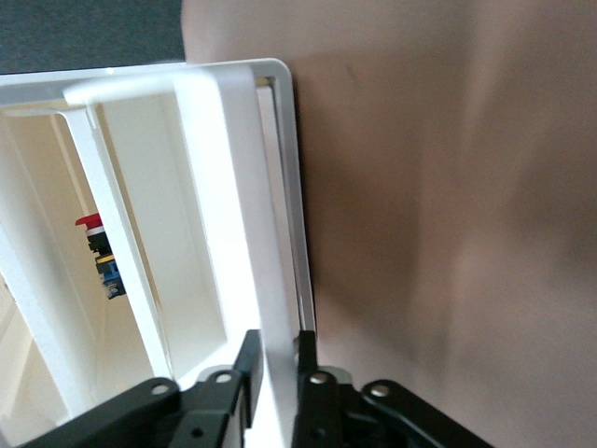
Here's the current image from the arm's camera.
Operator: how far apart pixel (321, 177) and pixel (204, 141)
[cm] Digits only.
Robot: 13.8
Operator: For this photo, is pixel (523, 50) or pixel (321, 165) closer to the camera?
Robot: pixel (523, 50)
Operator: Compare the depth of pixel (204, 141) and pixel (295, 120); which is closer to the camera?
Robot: pixel (204, 141)
